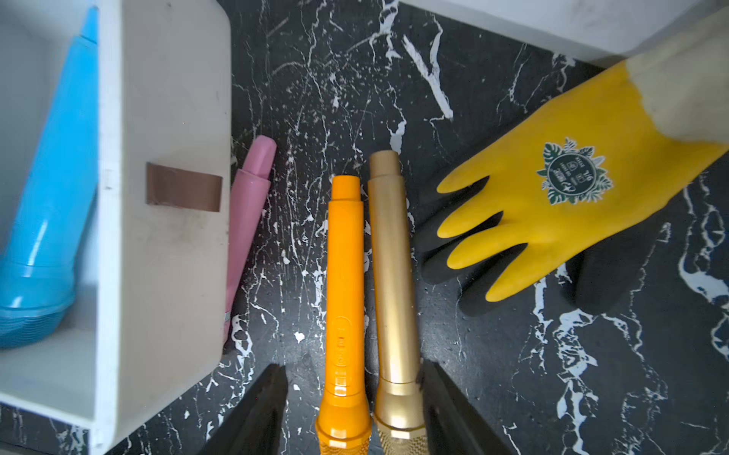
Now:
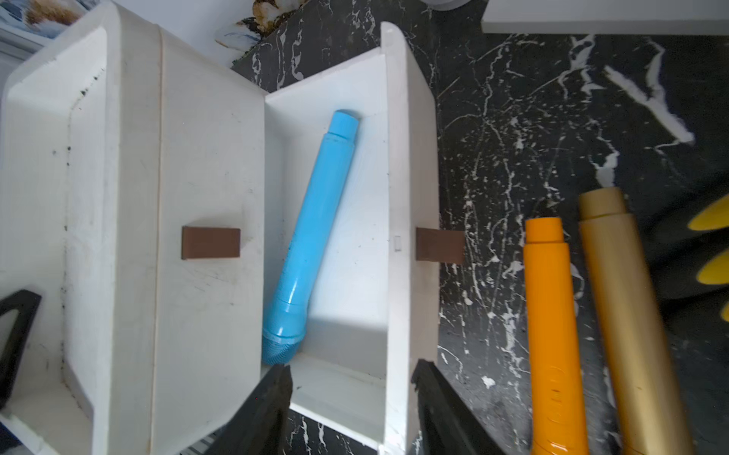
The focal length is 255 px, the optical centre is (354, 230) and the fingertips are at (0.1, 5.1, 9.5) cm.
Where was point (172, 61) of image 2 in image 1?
out of view
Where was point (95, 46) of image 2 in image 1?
out of view
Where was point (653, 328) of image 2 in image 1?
[404, 275]
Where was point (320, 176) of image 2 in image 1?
[64, 94]
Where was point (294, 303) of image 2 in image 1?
[41, 265]
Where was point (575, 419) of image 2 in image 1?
[354, 362]
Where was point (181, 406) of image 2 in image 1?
out of view
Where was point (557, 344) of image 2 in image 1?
[342, 295]
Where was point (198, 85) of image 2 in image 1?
out of view
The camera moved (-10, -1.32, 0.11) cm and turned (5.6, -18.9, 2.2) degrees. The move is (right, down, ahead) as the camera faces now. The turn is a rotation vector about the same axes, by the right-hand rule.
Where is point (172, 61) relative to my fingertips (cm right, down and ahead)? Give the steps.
Same point in image 1: out of view, so can't triangulate
Estimated depth ≈ 15.9 cm
Right of the camera ≈ -11.3 cm
Down from the camera ≈ -9.9 cm
Offset = (right, down, depth) - fingertips = (-11.3, -9.9, 15.9) - (0.1, 5.1, 9.5) = (-11.4, -15.0, 6.4) cm
Between the fingers? no
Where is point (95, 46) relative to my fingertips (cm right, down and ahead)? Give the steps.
Same point in image 1: out of view, so can't triangulate
Estimated depth ≈ 16.2 cm
Right of the camera ≈ -16.4 cm
Down from the camera ≈ -11.0 cm
Offset = (right, down, depth) - fingertips = (-16.4, -11.0, 16.2) - (0.1, 5.1, 9.5) = (-16.5, -16.1, 6.7) cm
Between the fingers? no
